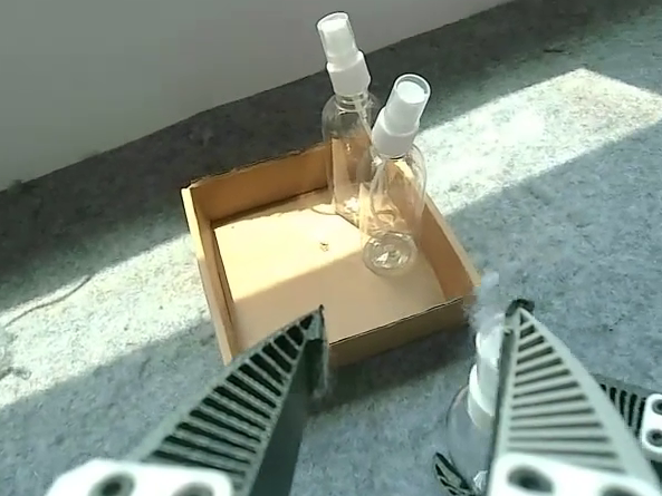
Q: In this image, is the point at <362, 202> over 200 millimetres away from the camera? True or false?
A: true
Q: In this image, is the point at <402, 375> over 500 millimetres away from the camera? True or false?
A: false
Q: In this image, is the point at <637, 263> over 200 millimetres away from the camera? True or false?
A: true
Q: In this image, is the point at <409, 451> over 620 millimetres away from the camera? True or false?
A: false
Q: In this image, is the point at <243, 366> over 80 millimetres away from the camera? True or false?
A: true
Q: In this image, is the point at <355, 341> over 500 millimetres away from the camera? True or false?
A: false
